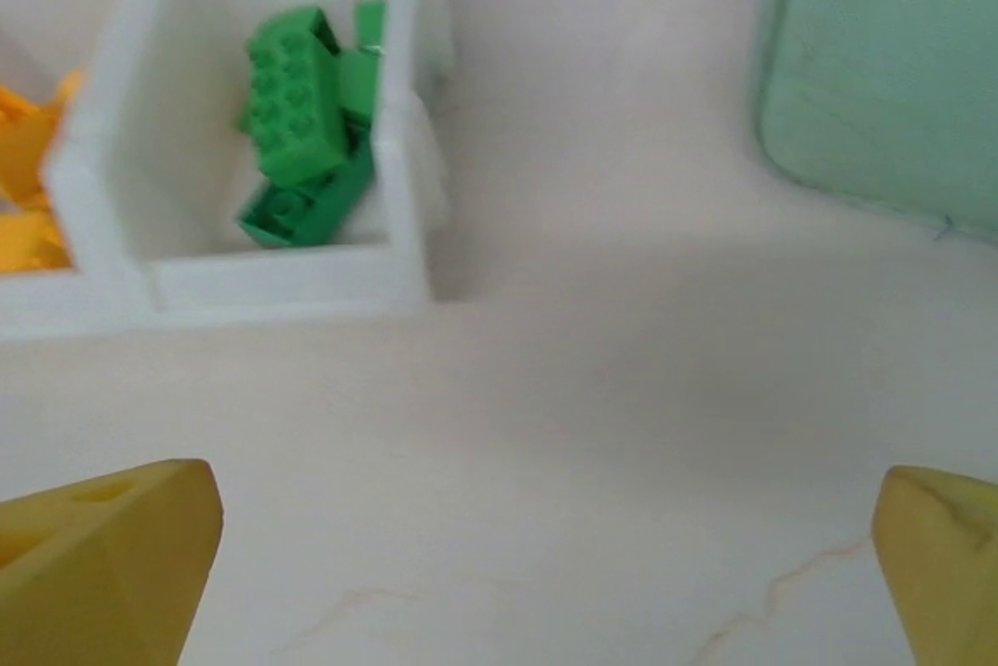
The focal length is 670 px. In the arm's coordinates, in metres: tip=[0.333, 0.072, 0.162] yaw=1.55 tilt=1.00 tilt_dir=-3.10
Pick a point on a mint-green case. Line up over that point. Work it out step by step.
Mint-green case: at (934, 38)
Where the gripper would land: (594, 582)
Offset right in the picture ~ 0.111 m
Offset up in the picture ~ 0.139 m
Picture right, in the arm's axes = (cos(yaw), sin(yaw)) = (cos(1.55), sin(1.55)) = (0.021, 1.000)
Picture up, in the arm's axes = (-sin(yaw), cos(yaw)) = (-1.000, 0.021)
Move = offset right * picture right + offset up * picture up = 0.111 * (0.021, 1.000) + 0.139 * (-1.000, 0.021) = (-0.137, 0.114) m
Target = tip + move = (0.333, 0.072) + (-0.137, 0.114) = (0.196, 0.186) m
Distance to move = sqrt((-0.137)**2 + 0.114**2) = 0.178 m
Already lined up (within 0.02 m)? 0.178 >= 0.02, so no
